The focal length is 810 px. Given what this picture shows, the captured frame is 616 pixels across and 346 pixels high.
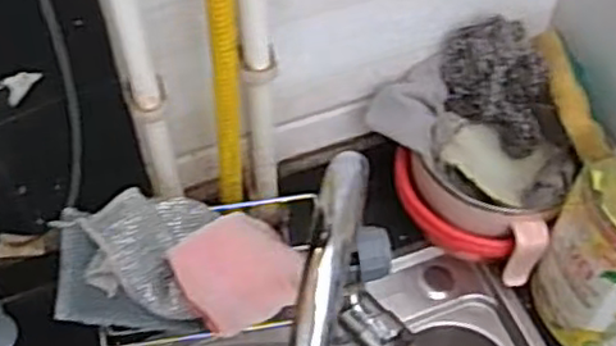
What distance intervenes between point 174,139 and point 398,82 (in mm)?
215

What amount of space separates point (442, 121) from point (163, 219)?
0.873 feet

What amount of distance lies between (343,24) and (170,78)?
14.8 cm

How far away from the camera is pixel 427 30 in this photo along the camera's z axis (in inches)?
28.81

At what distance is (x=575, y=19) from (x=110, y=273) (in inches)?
18.54

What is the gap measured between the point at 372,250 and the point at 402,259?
190 millimetres

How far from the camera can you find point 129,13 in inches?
22.23

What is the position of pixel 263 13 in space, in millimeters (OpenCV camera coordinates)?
(-32, -116, 619)

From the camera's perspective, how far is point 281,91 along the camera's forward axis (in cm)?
70.0

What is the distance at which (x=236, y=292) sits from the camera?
23.48 inches

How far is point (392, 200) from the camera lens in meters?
0.808

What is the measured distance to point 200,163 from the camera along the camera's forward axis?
75.7cm

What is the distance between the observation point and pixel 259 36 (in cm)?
63.5

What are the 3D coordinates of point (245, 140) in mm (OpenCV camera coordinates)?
(-56, -28, 741)

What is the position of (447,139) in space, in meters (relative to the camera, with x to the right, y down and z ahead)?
(0.125, -0.029, 0.731)

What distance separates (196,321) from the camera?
60.5 cm

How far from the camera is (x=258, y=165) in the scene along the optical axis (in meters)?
0.766

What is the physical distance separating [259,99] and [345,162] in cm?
22.9
